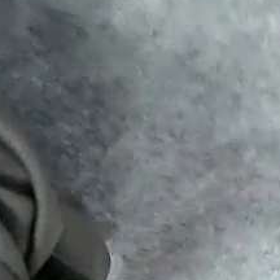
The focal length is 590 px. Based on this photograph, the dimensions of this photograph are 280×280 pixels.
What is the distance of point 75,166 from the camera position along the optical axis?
0.21 metres

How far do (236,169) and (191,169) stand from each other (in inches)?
0.61

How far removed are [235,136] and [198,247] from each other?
0.141ft

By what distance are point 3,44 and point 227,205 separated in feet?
0.32

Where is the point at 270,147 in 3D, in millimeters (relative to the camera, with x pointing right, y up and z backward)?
(43, -3, -215)

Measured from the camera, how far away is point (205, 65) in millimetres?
202

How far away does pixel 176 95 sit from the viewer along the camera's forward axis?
20.4cm

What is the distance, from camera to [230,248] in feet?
0.74

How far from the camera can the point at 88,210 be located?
0.21m

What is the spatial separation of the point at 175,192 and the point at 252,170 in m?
0.03

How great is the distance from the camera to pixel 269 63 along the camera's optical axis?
0.677 ft

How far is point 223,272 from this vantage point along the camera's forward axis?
0.750ft

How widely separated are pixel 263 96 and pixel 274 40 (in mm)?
18

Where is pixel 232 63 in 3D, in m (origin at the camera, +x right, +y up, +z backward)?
(0.029, 0.025, -0.204)

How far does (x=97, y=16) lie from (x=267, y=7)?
2.09 inches

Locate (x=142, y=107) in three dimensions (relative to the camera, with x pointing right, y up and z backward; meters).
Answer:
(0.001, 0.011, -0.203)

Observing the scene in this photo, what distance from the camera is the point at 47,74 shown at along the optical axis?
194mm

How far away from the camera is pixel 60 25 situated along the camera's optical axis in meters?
0.19
